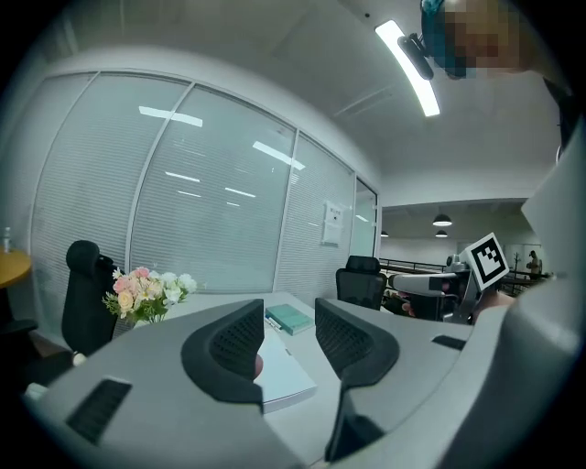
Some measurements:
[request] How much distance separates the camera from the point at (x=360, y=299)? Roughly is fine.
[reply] It's about 50 inches away.
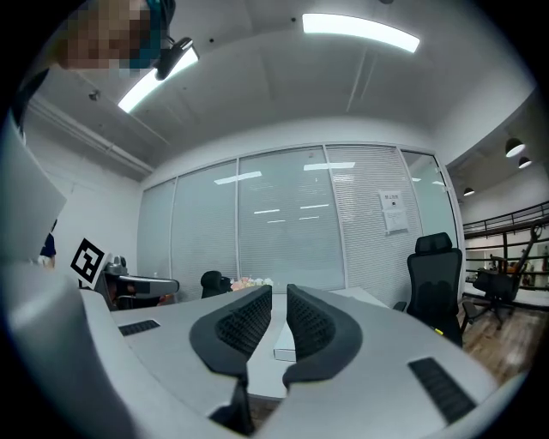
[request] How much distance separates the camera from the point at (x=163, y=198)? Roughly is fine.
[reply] It's about 69 inches away.
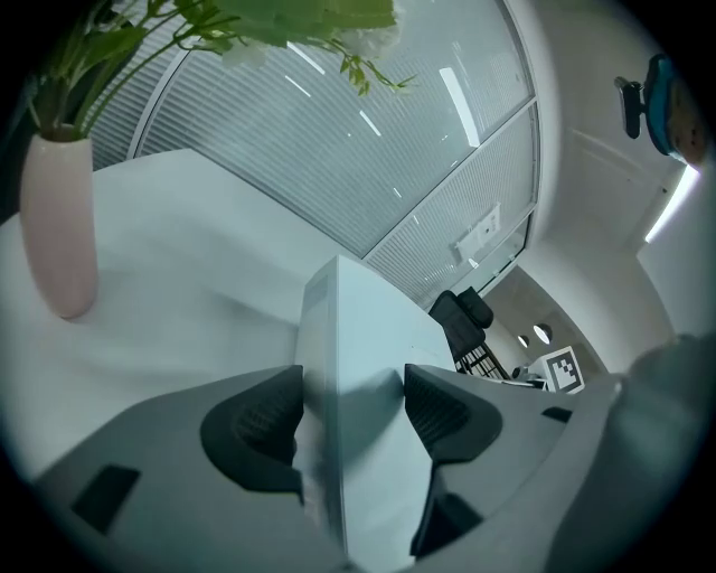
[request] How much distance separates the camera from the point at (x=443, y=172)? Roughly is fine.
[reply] It's about 29 inches away.
